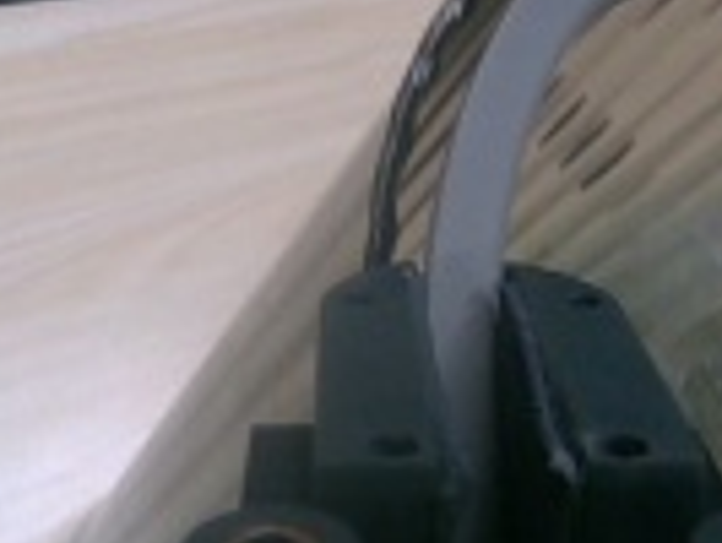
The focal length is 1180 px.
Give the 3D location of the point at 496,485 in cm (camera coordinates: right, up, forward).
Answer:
(1.1, -1.7, 9.4)

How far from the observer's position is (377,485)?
7.7cm

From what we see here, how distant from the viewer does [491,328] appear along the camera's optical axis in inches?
4.08

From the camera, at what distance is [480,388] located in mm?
99

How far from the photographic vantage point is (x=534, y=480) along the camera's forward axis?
0.277 ft

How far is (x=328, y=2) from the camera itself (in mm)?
503

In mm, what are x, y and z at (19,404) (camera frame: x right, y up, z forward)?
(-107, -42, 367)

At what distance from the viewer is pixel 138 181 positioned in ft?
1.38

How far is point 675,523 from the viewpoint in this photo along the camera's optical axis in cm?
7.6

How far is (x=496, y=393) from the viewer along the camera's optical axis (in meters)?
0.10

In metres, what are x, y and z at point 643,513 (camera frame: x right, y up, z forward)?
(0.018, -0.016, 0.076)

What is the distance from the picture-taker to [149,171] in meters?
0.42
